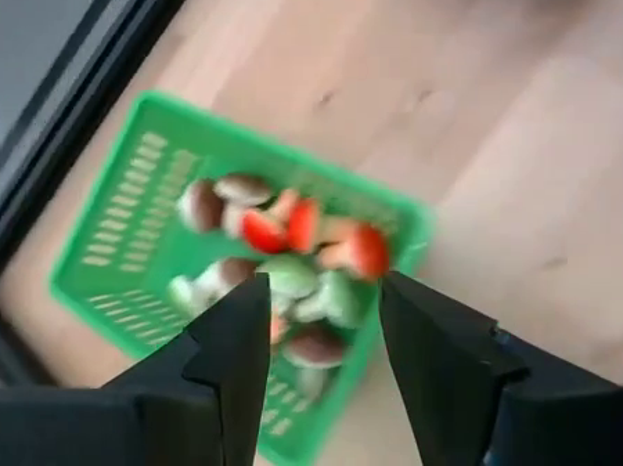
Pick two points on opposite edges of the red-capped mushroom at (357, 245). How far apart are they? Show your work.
Real size ≈ 2.4 cm
Edge pixels: (350, 273), (364, 223)
Size in pixels = sqrt((364 - 350)^2 + (273 - 223)^2) = 52 px
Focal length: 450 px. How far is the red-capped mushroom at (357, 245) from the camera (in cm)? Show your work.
Distance = focal length * real size / size in pixels = 450 * 2.4 / 52 = 20.8 cm
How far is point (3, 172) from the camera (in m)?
1.501
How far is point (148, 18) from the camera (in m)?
0.278
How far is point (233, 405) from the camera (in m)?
0.067
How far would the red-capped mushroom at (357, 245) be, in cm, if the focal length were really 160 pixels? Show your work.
Distance = focal length * real size / size in pixels = 160 * 2.4 / 52 = 7.4 cm
